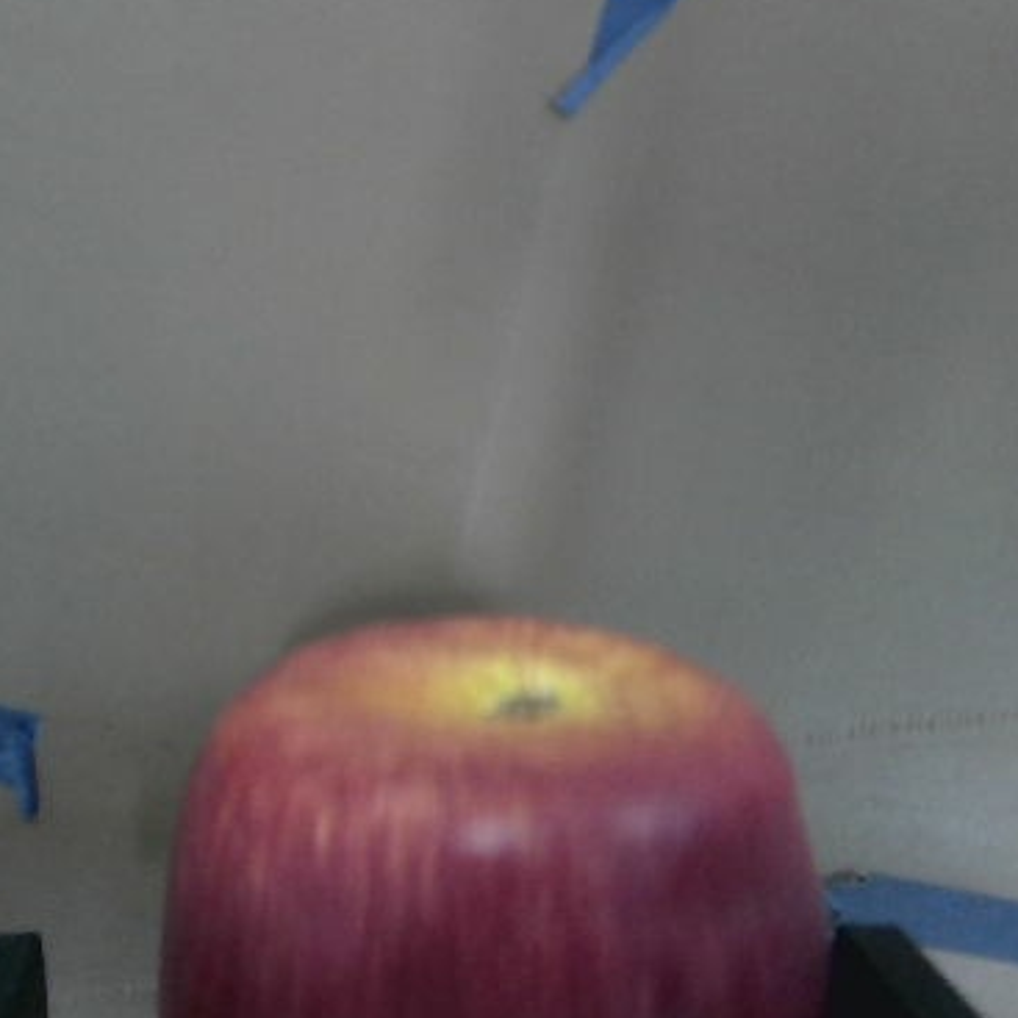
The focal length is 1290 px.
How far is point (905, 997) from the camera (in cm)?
12.6
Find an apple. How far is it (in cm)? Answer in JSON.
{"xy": [497, 908], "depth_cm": 13.4}
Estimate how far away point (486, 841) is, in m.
0.138
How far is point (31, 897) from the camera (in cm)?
17.5
